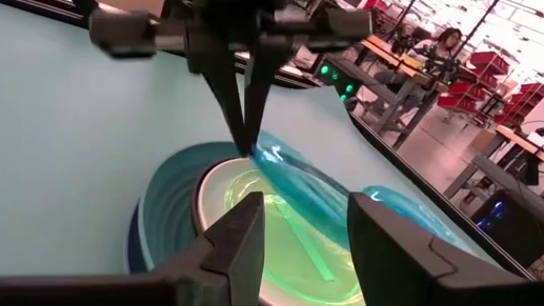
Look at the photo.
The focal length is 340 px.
z offset the spot at <0, 4> from the spot at <337, 248>:
0.14 metres
z offset the spot at <446, 115> from the spot at <188, 82>:
3.44 metres
z offset the seated person at <443, 42> from the spot at <283, 236>:
3.46 metres
z offset the bright green small plate at <301, 250> from the spot at <303, 21>:
0.05 metres
the spot at <95, 192> distance from lens:
0.26 metres
the bright green small plate at <301, 250> to the seated person at <443, 42> dist:
4.14 metres
